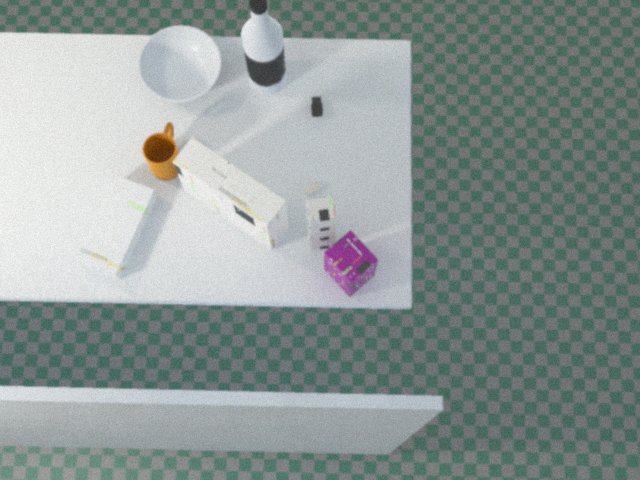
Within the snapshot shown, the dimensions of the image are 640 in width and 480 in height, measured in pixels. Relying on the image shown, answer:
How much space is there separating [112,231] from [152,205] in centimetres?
9.7

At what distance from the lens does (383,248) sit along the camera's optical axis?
6.063 feet

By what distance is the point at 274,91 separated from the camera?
1.93 meters

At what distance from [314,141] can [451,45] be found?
1.09 meters

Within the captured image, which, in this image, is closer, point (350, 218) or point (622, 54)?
point (350, 218)

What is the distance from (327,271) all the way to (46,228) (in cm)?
55.1

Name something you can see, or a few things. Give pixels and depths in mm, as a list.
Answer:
- box [232, 193]: 1705 mm
- bowl [179, 63]: 1950 mm

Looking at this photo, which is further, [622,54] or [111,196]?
[622,54]

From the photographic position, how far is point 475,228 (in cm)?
269.7

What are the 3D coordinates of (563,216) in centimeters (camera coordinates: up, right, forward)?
(6.6, 68.6, 270.6)

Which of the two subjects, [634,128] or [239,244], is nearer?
[239,244]

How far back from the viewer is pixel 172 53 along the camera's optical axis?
1950 mm

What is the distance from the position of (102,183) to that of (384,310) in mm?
1009

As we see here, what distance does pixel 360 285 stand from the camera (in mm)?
1802

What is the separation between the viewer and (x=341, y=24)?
9.412 feet

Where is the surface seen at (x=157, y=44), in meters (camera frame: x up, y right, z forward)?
(0.392, -0.326, 1.929)

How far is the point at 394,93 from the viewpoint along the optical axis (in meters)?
1.94

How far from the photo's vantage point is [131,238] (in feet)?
5.96
